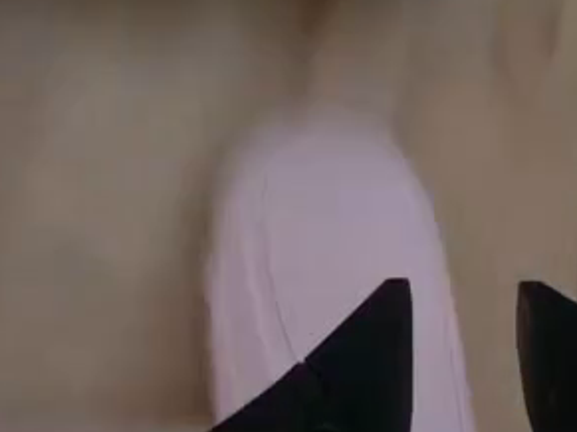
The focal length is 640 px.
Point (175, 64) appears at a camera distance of 294 mm.
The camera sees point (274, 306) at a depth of 233 mm.
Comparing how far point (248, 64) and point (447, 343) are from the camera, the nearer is point (447, 343).
